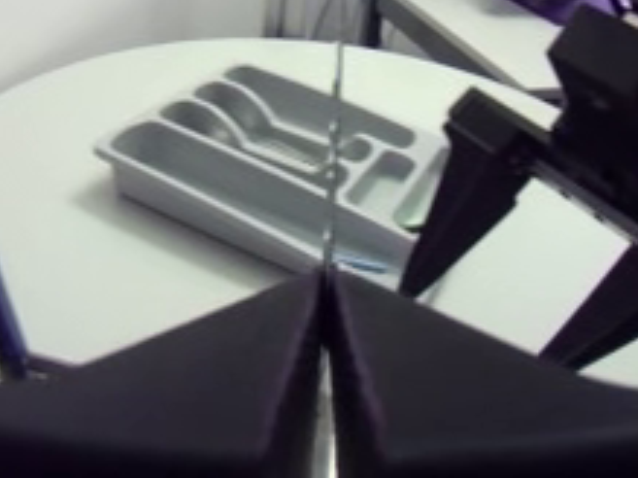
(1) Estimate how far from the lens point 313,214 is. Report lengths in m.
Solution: Depth: 0.655 meters.
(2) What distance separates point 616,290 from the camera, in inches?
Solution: The depth is 9.1 inches.
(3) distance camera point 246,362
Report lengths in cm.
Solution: 6.5 centimeters, roughly.
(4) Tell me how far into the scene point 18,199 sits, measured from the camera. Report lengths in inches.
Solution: Roughly 25.3 inches.
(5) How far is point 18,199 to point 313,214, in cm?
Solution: Roughly 30.9 centimeters.
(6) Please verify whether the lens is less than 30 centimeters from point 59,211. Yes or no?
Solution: no
